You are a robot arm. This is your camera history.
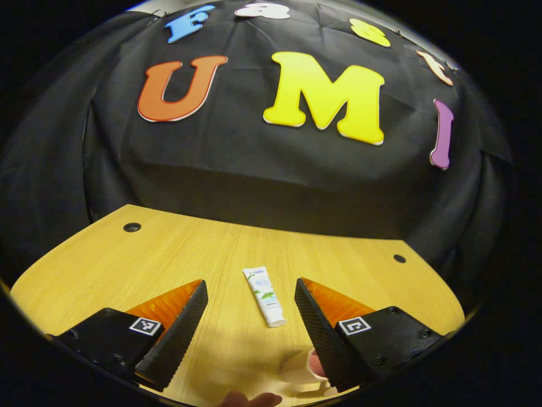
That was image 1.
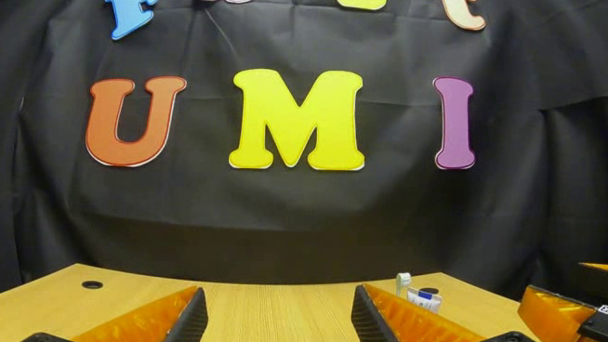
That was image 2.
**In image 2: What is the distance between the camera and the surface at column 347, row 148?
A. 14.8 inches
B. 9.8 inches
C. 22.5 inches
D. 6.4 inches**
C

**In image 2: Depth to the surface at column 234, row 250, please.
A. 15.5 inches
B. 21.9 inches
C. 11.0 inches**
B

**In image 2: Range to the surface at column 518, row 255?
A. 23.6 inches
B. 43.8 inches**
A

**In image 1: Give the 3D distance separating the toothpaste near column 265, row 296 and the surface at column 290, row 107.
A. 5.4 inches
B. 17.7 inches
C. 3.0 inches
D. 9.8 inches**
B

